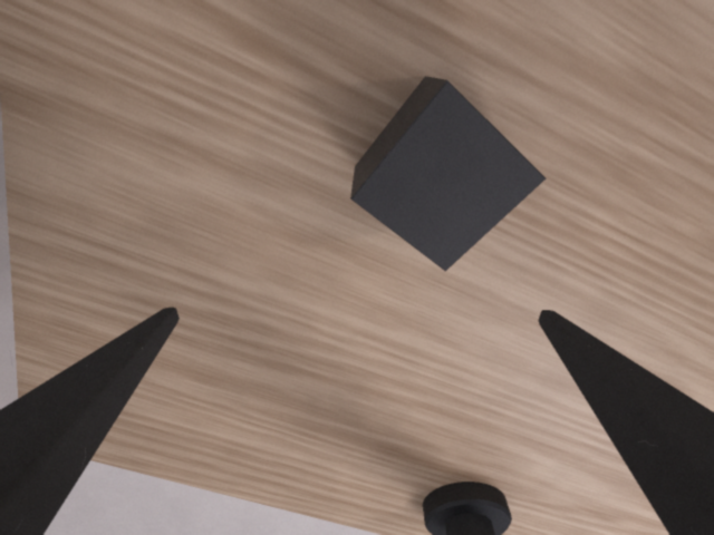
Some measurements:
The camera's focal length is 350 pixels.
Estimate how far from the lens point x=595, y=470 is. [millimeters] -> 344
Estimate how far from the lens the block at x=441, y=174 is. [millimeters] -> 145
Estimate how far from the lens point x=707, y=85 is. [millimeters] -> 177
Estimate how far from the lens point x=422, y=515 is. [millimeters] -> 396
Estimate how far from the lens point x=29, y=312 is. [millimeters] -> 263
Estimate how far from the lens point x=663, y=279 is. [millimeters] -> 234
